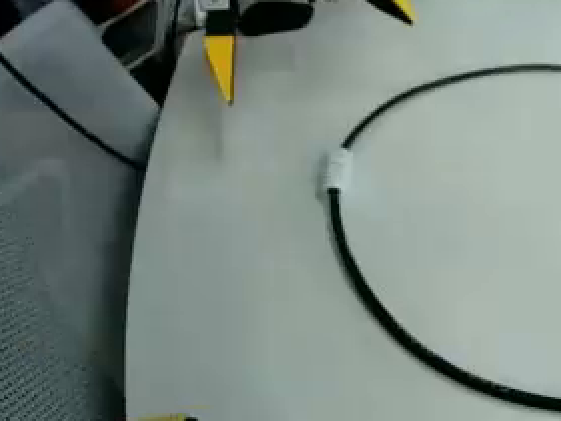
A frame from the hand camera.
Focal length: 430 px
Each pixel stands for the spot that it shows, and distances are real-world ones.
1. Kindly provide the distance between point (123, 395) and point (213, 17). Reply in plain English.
Best guess: 26.1 centimetres.
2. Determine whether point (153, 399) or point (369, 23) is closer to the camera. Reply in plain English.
Point (153, 399), by the look of it.
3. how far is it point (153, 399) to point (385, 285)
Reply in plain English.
Roughly 14.9 centimetres.
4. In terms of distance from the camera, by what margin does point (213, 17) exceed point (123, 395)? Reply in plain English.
5.4 centimetres, approximately.
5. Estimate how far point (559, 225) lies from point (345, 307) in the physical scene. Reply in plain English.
I'd say 14.6 centimetres.
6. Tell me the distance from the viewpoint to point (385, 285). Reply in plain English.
I'd estimate 23.1 centimetres.
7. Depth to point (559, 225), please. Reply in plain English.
About 22.4 centimetres.
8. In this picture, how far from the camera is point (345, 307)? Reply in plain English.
I'd estimate 22.8 centimetres.
